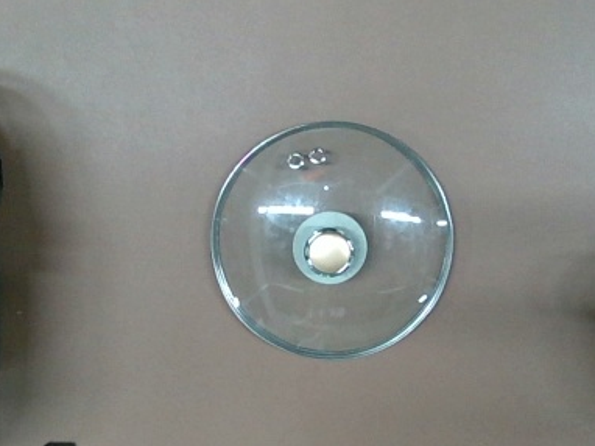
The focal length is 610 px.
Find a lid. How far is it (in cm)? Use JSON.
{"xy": [332, 239], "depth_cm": 54.9}
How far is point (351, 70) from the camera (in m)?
0.576
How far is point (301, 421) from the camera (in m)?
0.644
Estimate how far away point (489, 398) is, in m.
0.629
